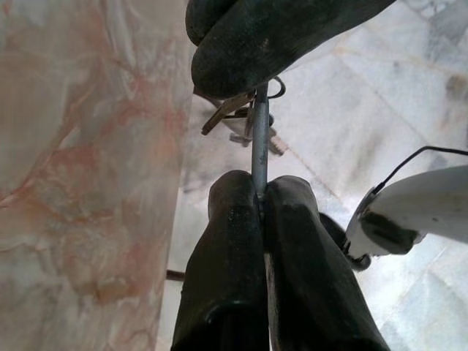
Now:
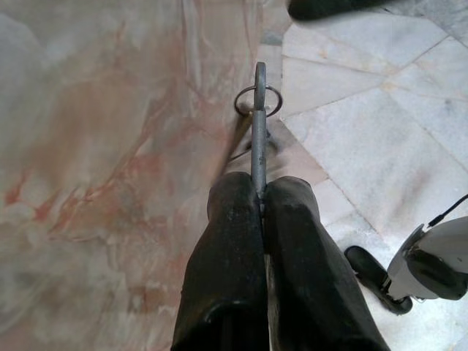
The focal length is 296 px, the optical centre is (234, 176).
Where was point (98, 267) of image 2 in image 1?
[29, 276]
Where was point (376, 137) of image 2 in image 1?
[331, 103]
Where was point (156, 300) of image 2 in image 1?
[113, 294]
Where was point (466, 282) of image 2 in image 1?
[412, 238]
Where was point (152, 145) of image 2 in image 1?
[80, 135]
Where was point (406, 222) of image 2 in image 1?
[363, 185]
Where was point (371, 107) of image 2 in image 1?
[324, 74]
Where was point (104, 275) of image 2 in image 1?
[39, 282]
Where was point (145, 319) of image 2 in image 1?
[102, 316]
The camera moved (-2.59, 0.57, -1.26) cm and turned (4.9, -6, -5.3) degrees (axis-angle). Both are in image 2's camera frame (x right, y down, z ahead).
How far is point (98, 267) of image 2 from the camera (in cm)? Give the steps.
In image 1: (29, 276)
Lens distortion: small
Without the rotation = (29, 276) rotated by (-4.9, 6, 5.3) degrees = (58, 280)
Parallax in x = 58 − 98 = -40 px
Pixels from centre = 58 − 234 = -176 px
Depth = (focal length × move right − pixels from centre × move ahead) / parallax = (296 × (-2.59) − (-176) × (-1.26)) / (-40) = (-766.64 − 221.76) / (-40) = -988.4 / (-40) = 24.7 cm
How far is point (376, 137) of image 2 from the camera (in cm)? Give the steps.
In image 1: (331, 103)
Lens distortion: small
Without the rotation = (331, 103) rotated by (-4.9, 6, 5.3) degrees = (370, 138)
Parallax in x = 370 − 376 = -6 px, too small to triangulate
Depth ≈ 85.6 cm
